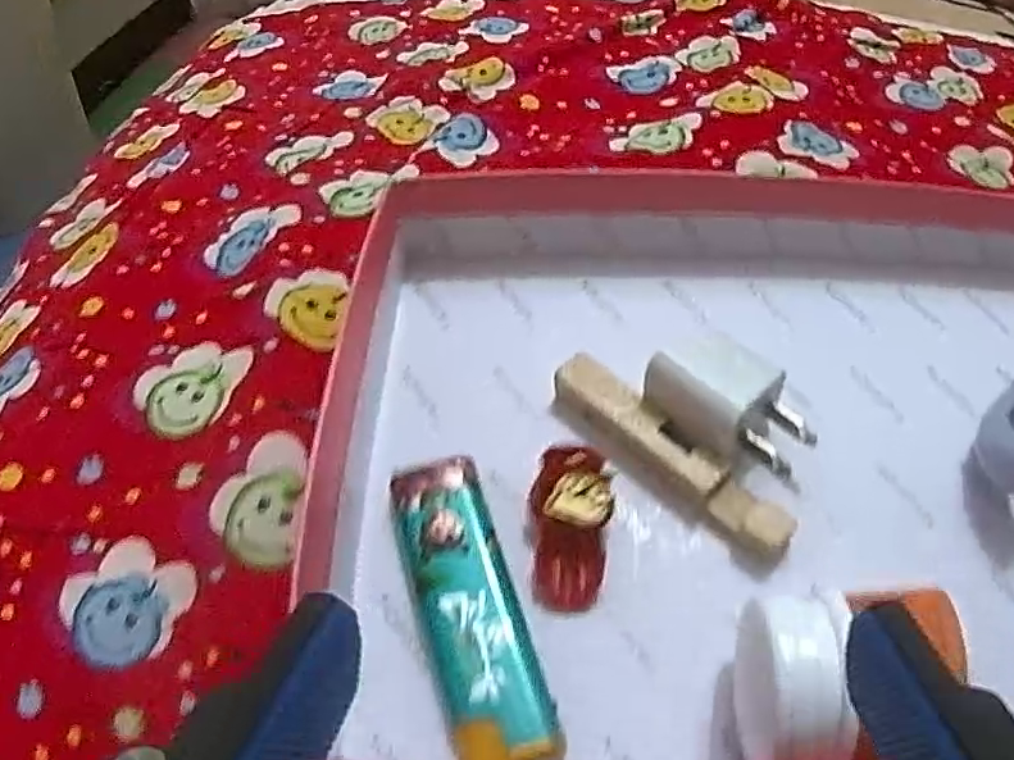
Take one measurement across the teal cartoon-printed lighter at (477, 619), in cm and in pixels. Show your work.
Actual size ≈ 2.4 cm
Endpoints: (423, 634), (521, 607)
Size in pixels = √((521 - 423)² + (634 - 607)²) = 102 px
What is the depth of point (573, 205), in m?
0.241
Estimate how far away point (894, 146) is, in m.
0.340
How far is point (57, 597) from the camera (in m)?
0.174
